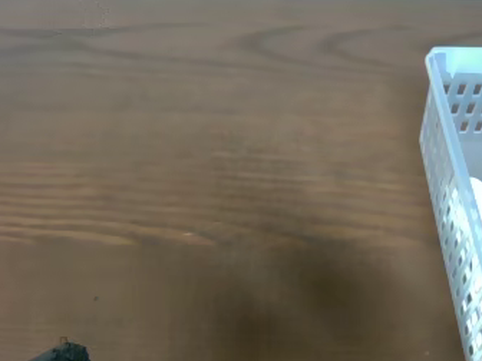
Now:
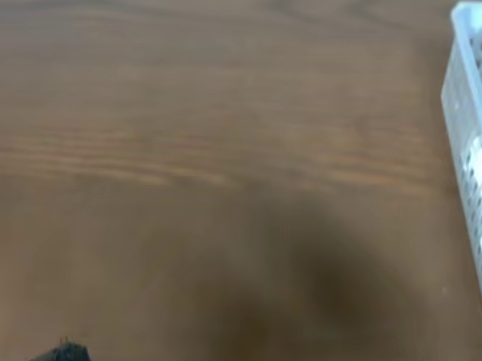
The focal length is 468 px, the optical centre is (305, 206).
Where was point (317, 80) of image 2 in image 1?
[292, 125]
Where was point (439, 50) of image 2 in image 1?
[416, 90]
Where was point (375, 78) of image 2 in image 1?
[351, 120]
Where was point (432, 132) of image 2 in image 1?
[411, 178]
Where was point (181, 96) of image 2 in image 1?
[149, 146]
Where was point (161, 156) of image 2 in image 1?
[127, 213]
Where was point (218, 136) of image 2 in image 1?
[188, 189]
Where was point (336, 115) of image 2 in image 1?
[311, 162]
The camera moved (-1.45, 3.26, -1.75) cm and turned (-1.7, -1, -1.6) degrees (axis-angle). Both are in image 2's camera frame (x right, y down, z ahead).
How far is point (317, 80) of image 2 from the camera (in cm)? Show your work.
In image 1: (292, 125)
Lens distortion: small
With the camera's turn undone = (292, 125) rotated by (1.7, 1, 1.6) degrees = (303, 110)
Disparity in y = 110 - 80 = 30 px
Pixels from centre = 110 - 206 = -96 px
Depth = (focal length * move down - pixels from centre * move ahead) / disparity = (468 * 3.26 - (-96) * (-1.75)) / 30 = (1525.68 - 168) / 30 = 1357.68 / 30 = 45.3 cm
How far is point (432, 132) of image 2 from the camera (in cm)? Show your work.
In image 1: (411, 178)
Lens distortion: small
With the camera's turn undone = (411, 178) rotated by (1.7, 1, 1.6) degrees = (421, 167)
Disparity in y = 167 - 132 = 35 px
Pixels from centre = 167 - 206 = -39 px
Depth = (focal length * move down - pixels from centre * move ahead) / disparity = (468 * 3.26 - (-39) * (-1.75)) / 35 = (1525.68 - 68.25) / 35 = 1457.43 / 35 = 41.6 cm
